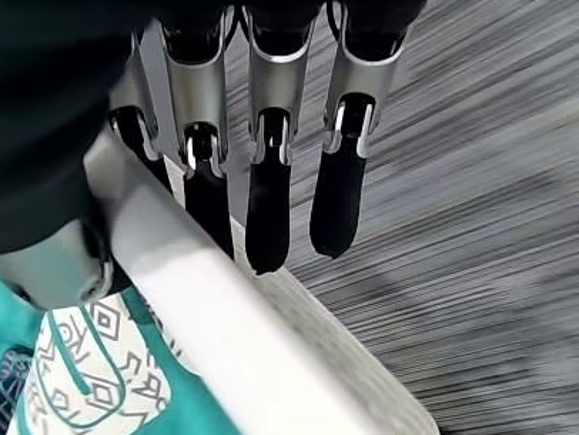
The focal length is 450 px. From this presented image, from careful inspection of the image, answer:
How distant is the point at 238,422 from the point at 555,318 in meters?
0.58

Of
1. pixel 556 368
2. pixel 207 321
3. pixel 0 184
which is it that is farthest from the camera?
pixel 556 368

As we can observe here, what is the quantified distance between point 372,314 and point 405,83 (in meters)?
0.32

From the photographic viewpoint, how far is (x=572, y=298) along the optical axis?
54.6cm

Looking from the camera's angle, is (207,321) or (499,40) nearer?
(207,321)

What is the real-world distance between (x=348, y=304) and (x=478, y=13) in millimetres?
407

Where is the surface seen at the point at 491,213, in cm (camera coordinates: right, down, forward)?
(24.3, -0.4, 58.5)

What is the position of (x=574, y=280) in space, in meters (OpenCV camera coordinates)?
(0.317, 0.072, 0.547)

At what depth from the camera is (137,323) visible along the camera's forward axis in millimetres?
146

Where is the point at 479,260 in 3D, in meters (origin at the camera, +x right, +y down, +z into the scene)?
(0.232, 0.054, 0.586)

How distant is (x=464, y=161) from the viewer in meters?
0.60

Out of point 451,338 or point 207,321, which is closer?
point 207,321

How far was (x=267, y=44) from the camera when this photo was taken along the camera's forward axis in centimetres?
11.6

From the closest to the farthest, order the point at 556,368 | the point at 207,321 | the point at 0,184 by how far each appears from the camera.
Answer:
the point at 0,184
the point at 207,321
the point at 556,368

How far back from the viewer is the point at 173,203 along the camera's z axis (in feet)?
0.30

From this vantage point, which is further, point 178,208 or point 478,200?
point 478,200

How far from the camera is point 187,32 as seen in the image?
90 mm

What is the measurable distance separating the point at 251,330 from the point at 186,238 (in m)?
0.02

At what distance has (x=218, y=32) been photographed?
106 millimetres

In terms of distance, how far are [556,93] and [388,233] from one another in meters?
0.24

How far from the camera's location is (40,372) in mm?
144

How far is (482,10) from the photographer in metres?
0.61

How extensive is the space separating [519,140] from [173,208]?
1.890 ft
